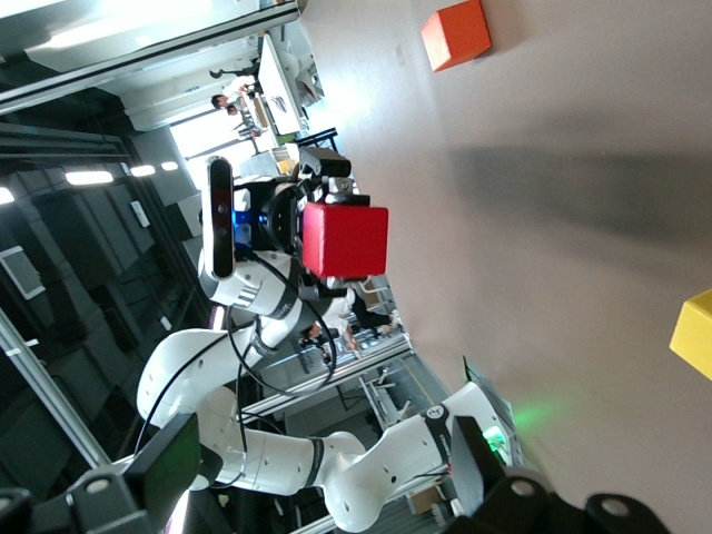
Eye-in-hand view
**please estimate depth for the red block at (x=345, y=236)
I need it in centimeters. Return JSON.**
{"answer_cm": 33.3}

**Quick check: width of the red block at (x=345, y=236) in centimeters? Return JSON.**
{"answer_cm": 7.1}

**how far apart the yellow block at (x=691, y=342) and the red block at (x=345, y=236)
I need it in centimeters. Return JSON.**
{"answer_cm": 24.5}

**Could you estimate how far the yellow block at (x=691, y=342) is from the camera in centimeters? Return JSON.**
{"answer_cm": 27.7}

